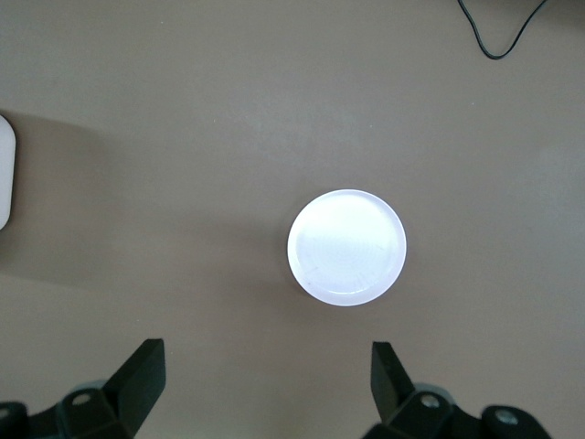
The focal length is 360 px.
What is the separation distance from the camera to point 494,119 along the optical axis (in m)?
0.541

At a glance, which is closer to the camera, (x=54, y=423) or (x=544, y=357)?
(x=54, y=423)

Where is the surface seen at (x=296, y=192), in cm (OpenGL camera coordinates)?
(0.3, 4.4, -55.5)

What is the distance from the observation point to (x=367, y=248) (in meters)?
0.562

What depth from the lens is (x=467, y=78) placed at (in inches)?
20.99

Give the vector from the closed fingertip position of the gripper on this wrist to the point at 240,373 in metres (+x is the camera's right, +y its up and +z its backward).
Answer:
(-0.080, -0.197, -0.428)

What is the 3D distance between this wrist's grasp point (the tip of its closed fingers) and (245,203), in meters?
0.409

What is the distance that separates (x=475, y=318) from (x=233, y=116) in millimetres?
509

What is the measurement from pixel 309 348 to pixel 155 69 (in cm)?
50.4

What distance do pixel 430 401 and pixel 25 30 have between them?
699 mm

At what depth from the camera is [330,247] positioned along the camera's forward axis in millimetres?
561

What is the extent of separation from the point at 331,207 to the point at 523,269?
33.1 centimetres

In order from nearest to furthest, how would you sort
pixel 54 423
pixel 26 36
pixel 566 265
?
pixel 54 423
pixel 26 36
pixel 566 265

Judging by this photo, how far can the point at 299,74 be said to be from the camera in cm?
53.3

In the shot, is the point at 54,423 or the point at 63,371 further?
the point at 63,371

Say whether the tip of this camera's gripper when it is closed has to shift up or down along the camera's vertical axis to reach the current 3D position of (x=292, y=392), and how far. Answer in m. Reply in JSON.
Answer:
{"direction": "down", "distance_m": 0.231}

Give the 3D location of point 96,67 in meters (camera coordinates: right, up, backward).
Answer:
(-0.301, 0.233, -0.531)

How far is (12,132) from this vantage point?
0.532 meters

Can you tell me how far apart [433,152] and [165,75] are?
0.427 metres

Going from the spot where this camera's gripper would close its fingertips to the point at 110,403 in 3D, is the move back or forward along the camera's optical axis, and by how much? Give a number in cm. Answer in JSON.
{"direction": "back", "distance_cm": 5.2}

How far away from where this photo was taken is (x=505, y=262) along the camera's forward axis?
0.569 meters

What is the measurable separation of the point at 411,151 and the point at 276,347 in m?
0.383

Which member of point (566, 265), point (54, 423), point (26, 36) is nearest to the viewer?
point (54, 423)

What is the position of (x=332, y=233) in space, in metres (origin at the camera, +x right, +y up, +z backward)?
(0.059, -0.020, -0.557)

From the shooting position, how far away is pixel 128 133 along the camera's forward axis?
54.4 centimetres

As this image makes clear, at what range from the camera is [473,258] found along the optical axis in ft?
1.864

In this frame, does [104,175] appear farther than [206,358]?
No
